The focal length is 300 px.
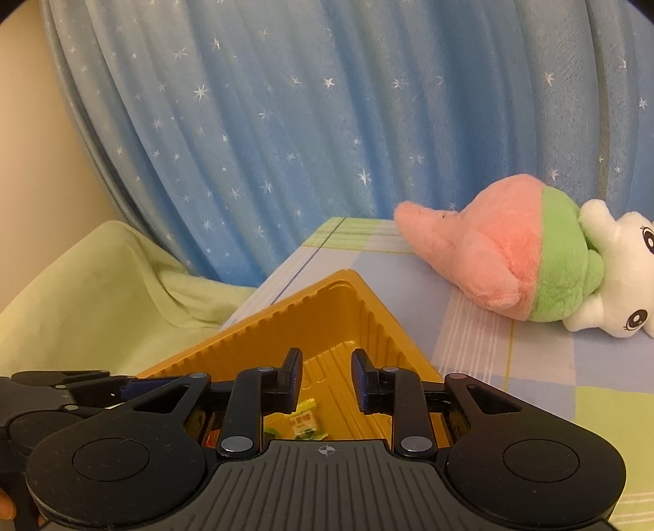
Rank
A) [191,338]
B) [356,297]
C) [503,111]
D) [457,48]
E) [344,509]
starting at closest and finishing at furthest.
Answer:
[344,509]
[356,297]
[457,48]
[503,111]
[191,338]

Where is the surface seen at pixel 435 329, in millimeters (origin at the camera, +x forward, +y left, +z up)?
(299, -112, -48)

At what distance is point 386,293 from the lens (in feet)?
1.20

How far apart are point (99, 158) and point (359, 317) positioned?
116.2 centimetres

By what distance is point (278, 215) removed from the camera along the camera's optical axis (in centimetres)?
71.8

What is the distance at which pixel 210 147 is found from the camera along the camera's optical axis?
618 millimetres

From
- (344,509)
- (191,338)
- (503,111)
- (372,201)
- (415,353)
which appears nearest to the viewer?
(344,509)

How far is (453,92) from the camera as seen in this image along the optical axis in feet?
1.23

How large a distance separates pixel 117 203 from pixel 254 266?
678 millimetres

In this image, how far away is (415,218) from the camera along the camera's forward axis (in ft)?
1.14

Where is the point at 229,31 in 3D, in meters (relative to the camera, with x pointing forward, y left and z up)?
(0.414, 0.185, 0.478)

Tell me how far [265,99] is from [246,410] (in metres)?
0.58

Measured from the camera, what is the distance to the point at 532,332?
251 mm

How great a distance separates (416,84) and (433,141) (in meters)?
0.10

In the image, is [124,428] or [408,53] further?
[408,53]

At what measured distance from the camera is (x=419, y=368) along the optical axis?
0.19 meters

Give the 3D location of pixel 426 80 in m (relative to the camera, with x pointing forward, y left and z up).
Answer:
(0.363, -0.148, 0.299)

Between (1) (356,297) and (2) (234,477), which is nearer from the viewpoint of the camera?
(2) (234,477)

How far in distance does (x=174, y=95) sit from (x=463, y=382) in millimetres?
912

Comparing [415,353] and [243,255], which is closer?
[415,353]

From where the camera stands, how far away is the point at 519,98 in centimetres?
33.5

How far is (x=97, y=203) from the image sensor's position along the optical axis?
3.380 feet

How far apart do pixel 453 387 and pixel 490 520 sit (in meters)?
0.05
